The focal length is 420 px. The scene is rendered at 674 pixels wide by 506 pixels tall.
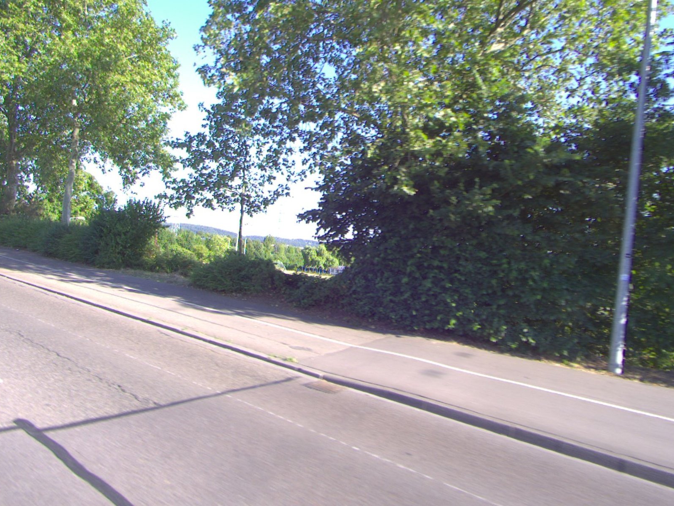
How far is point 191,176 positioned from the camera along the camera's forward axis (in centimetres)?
1442

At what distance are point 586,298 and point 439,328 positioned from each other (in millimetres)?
3005

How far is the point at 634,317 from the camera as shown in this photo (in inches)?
332

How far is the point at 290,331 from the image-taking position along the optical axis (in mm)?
8714

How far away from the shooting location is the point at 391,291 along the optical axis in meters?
9.79

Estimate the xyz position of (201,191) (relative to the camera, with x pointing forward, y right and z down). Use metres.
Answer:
(14.27, -4.61, -2.01)

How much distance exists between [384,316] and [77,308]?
6851mm

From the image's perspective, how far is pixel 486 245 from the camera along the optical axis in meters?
9.07

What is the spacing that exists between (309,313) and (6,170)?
29.3 metres

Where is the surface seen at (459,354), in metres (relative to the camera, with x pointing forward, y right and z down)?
(7.99, 2.38, 1.90)

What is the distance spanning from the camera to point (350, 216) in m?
10.7

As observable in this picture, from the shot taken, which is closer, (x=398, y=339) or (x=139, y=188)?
(x=398, y=339)

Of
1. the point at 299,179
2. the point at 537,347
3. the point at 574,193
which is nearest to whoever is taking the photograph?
the point at 537,347

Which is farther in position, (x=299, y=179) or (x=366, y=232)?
(x=299, y=179)

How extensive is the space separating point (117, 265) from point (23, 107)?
1045cm

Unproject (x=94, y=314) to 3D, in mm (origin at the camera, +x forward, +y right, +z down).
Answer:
(8460, -4925, 1211)

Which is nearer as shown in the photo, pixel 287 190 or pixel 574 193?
pixel 574 193

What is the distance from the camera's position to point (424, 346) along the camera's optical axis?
846 cm

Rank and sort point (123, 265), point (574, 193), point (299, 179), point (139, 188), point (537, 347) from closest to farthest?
point (537, 347) < point (574, 193) < point (299, 179) < point (123, 265) < point (139, 188)

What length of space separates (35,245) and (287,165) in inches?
591

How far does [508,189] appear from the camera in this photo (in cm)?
825

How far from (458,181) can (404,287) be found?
8.37ft

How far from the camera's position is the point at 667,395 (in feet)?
21.3
